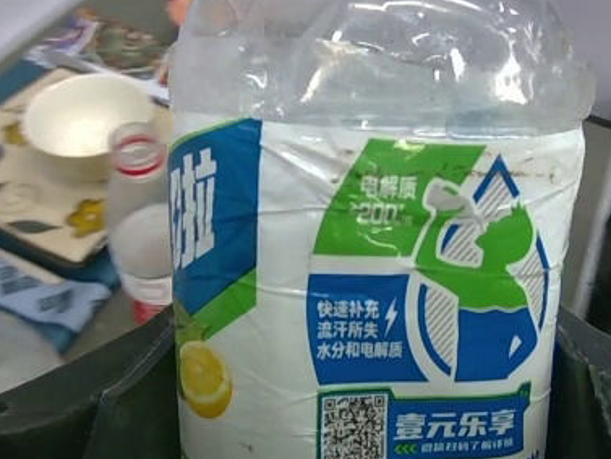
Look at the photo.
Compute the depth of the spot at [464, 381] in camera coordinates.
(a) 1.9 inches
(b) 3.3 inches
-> (b)
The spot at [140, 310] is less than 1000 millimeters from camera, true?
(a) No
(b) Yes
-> (b)
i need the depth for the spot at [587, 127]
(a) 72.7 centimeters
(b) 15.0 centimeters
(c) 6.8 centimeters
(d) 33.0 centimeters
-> (a)
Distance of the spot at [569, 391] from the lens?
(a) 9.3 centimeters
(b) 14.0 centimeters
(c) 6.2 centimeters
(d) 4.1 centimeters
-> (a)
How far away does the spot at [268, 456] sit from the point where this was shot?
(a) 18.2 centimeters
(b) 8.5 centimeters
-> (b)
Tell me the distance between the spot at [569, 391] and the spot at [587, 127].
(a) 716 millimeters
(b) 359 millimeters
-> (a)
